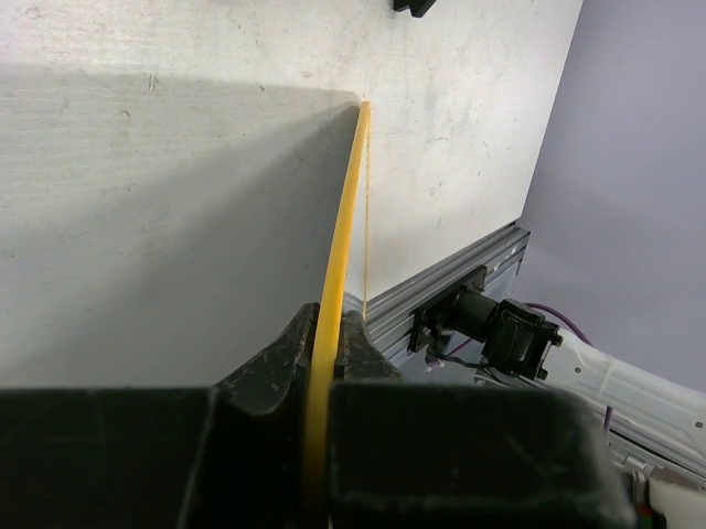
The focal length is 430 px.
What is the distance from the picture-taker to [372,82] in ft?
1.063

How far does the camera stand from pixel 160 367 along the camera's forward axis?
26.7 cm

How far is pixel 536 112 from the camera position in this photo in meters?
0.626

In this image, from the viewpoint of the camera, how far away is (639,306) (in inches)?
28.82

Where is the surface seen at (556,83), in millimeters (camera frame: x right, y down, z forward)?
(321, -281, 650)

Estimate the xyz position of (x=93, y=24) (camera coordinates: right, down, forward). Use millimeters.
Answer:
(-104, -101, 177)

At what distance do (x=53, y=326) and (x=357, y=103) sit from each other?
24.2 centimetres

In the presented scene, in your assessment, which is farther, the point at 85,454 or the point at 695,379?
the point at 695,379

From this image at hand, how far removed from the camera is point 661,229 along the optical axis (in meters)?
0.678

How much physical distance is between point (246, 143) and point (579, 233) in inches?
26.98

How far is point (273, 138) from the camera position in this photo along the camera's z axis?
0.270 meters

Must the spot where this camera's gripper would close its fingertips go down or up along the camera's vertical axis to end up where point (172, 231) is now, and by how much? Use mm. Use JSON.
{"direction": "up", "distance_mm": 37}

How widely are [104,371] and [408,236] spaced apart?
0.312 metres

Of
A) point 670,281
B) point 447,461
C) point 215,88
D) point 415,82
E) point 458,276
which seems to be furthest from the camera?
point 670,281

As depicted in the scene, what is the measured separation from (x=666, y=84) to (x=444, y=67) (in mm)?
445

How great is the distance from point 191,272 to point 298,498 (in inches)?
8.01

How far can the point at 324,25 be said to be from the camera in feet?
0.884

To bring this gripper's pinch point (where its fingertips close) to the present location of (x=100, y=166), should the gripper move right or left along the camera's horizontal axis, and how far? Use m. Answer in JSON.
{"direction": "left", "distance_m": 0.108}

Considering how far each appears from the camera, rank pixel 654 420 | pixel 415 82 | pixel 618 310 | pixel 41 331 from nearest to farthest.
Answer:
pixel 41 331
pixel 415 82
pixel 654 420
pixel 618 310

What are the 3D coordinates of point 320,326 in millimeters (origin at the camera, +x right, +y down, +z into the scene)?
(-6, 15, 112)

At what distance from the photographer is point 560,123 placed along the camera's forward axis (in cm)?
71.4

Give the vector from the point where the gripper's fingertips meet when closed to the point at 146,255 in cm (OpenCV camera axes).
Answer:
(-10.2, -2.4, 8.4)

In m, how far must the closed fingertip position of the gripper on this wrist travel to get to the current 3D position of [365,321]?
0.314

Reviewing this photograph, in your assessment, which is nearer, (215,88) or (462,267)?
(215,88)

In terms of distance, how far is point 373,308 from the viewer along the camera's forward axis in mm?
458
